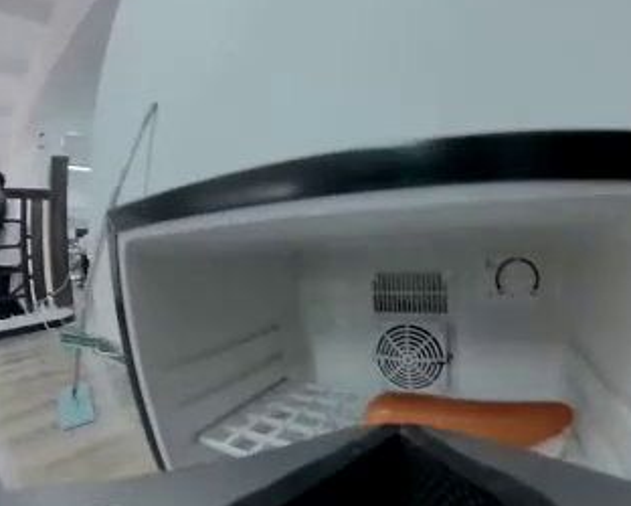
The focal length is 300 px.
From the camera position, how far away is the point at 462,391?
0.295m

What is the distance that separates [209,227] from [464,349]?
0.278m

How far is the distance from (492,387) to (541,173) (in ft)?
0.936

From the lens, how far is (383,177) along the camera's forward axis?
4.66 inches

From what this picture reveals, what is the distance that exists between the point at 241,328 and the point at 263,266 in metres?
0.080

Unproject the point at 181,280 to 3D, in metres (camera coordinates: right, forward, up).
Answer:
(-0.125, 0.286, -0.024)

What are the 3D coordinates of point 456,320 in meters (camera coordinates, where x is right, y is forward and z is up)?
(0.151, 0.302, -0.075)

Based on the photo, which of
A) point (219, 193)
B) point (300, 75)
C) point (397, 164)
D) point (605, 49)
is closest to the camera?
point (397, 164)

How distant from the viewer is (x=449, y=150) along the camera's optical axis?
4.10 inches

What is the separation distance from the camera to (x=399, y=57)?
0.485m

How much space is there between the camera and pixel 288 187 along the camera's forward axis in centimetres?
14.2

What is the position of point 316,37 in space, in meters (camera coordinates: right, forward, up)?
(-0.020, 0.598, 0.462)

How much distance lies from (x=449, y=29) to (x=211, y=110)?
62.7cm

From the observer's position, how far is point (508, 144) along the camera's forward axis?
0.092 m

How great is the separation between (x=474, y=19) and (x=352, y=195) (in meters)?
0.523

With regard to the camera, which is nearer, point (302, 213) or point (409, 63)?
point (302, 213)

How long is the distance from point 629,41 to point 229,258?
2.122 ft

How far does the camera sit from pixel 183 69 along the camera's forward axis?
2.989ft

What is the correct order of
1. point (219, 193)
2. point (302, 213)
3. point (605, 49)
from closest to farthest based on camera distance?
point (302, 213) → point (219, 193) → point (605, 49)

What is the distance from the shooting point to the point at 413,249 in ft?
1.079

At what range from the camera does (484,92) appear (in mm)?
398

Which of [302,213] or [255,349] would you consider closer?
[302,213]

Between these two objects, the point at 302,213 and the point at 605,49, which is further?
the point at 605,49
